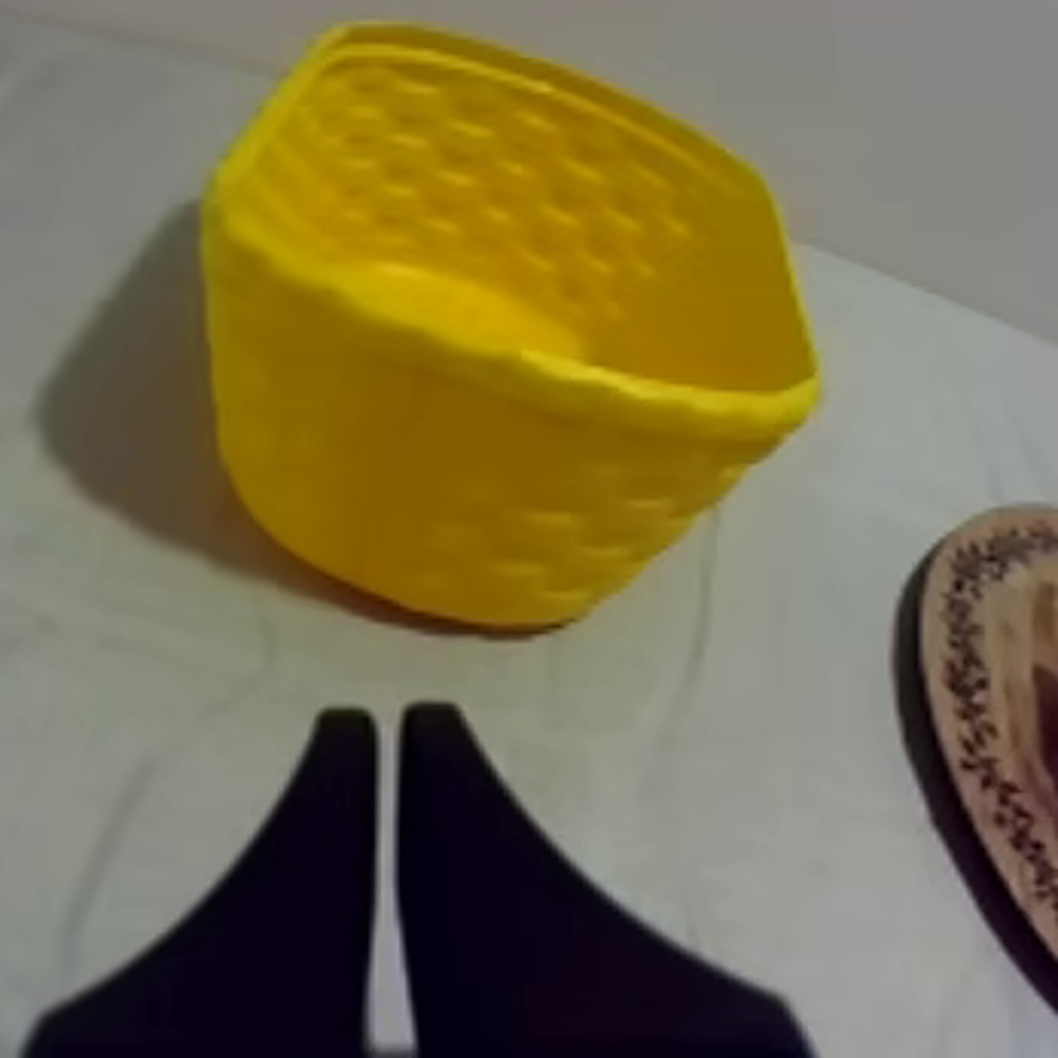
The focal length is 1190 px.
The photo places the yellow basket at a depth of 0.300 m.
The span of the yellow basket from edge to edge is 0.173 m.
